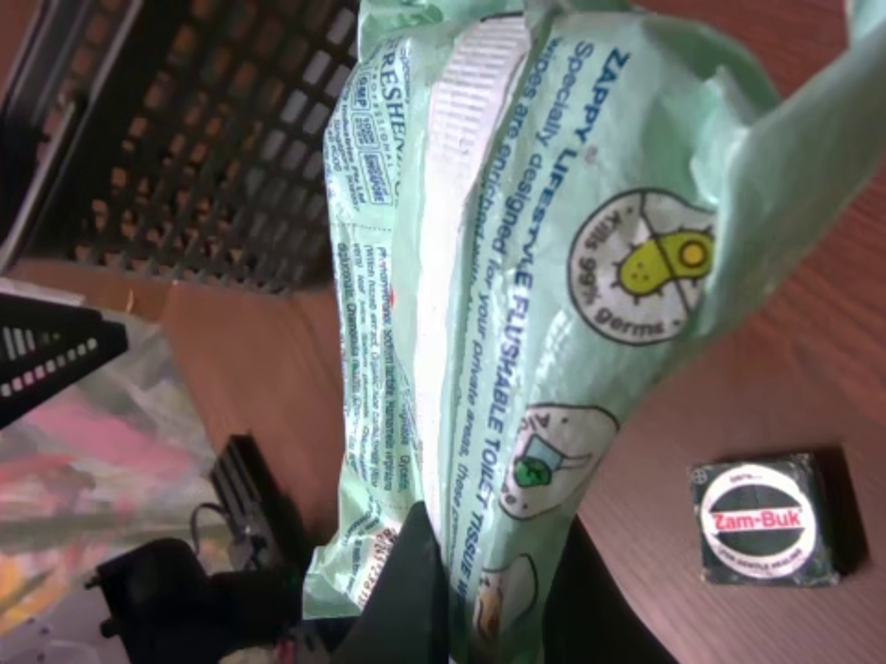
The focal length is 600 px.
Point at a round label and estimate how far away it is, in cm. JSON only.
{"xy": [641, 251], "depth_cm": 6.0}
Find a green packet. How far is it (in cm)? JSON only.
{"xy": [587, 190], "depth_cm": 6.1}
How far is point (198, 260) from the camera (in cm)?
52.0
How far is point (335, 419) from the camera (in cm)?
58.3
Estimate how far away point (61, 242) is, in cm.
43.5
